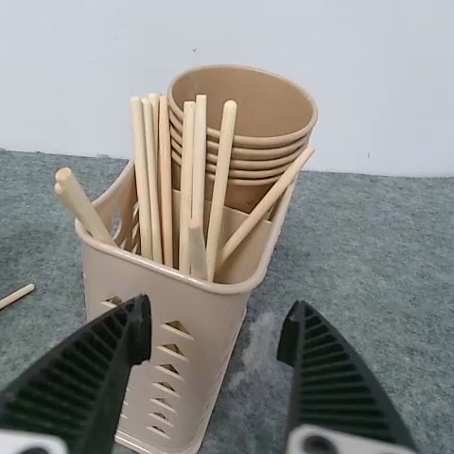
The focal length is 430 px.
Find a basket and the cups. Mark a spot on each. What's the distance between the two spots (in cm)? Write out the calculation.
Basket: pixel (183, 313), depth ≈ 16.5 cm
Cups: pixel (245, 117), depth ≈ 24.9 cm
Difference in the image plane ≈ 10.4 cm
Depth difference = 24.9 - 16.5 = 8.4 cm
Straight-line distance = √(difference in the image plane² + depth difference²) = √(10.4² + 8.4²) = 13.4 cm
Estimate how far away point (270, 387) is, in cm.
29.6
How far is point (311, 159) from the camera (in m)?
0.511
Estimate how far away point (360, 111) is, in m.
0.475
